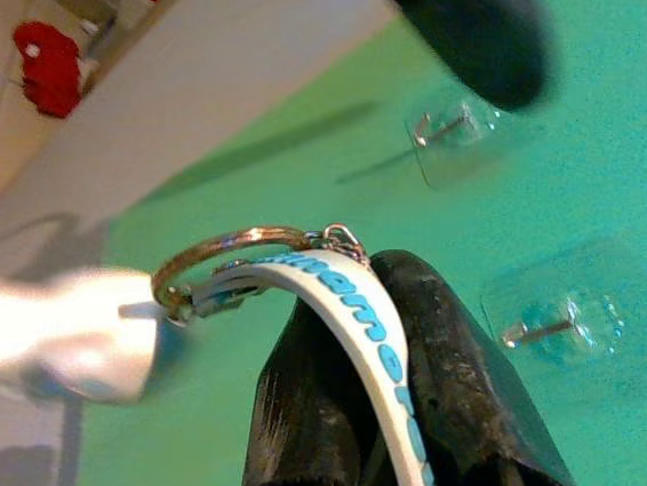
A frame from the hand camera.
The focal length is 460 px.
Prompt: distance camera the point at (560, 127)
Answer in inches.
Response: 7.9 inches

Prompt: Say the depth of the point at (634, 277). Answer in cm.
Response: 16.5 centimetres

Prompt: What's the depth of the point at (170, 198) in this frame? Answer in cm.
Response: 39.2 centimetres

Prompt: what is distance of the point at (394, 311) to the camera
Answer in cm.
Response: 6.7 centimetres

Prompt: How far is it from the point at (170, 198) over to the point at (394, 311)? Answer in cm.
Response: 35.7 centimetres

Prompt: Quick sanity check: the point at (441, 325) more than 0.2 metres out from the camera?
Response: nope

